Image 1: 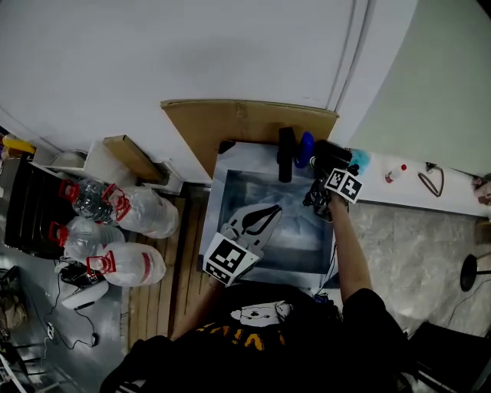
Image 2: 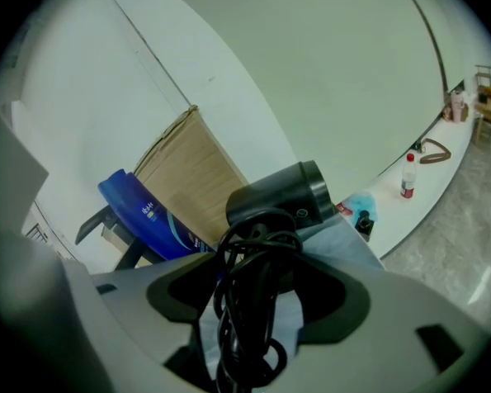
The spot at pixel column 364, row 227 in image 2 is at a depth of 0.344 metres.
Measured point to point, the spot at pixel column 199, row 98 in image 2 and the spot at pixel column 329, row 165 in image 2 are 0.433 metres apart.
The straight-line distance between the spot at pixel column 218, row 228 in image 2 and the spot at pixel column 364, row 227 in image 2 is 0.505 metres.
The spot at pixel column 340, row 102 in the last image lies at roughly 0.279 metres from the camera.
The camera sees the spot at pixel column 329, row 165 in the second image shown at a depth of 0.378 metres.
